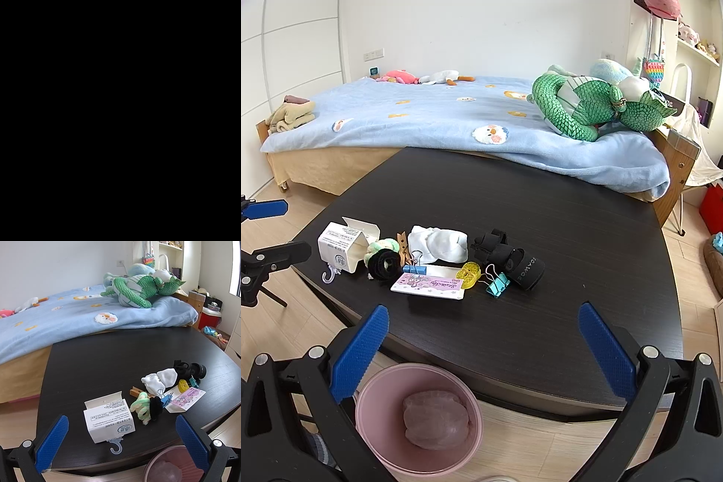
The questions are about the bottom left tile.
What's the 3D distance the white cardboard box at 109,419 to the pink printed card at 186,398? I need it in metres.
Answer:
0.133
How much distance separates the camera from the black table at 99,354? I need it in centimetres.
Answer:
34.4
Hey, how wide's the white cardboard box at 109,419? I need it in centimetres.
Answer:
6.5
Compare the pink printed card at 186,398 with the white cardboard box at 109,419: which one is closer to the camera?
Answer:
white cardboard box
